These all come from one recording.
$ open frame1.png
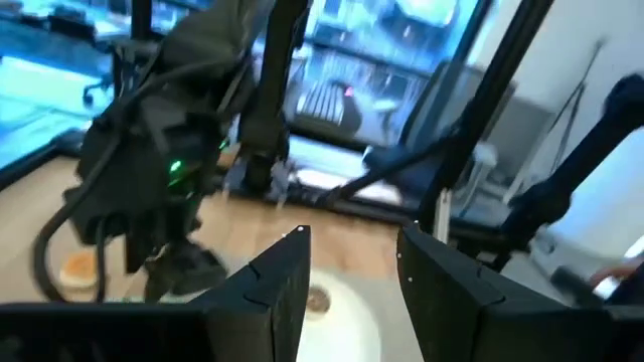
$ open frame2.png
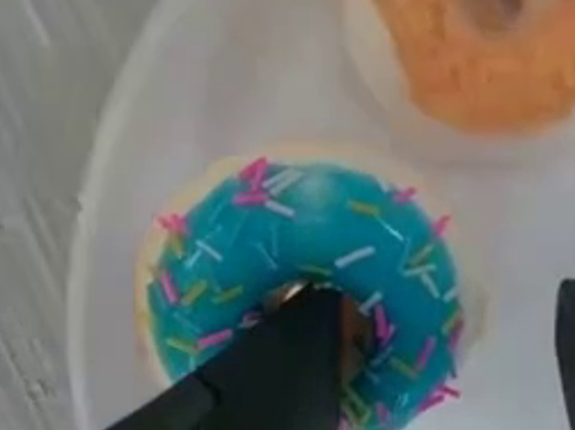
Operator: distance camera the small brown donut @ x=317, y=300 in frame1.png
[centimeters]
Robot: About 45.0 cm
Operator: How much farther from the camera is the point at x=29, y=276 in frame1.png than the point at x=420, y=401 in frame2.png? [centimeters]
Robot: 28.2 cm
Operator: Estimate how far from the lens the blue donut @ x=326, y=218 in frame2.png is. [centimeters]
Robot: About 9.6 cm
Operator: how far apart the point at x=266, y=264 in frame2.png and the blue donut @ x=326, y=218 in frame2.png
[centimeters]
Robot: About 1.0 cm
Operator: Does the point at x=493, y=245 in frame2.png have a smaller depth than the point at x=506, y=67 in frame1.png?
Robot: Yes
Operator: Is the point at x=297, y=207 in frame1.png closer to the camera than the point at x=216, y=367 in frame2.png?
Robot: No
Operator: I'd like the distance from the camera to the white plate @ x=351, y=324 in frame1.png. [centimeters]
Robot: About 44.6 cm
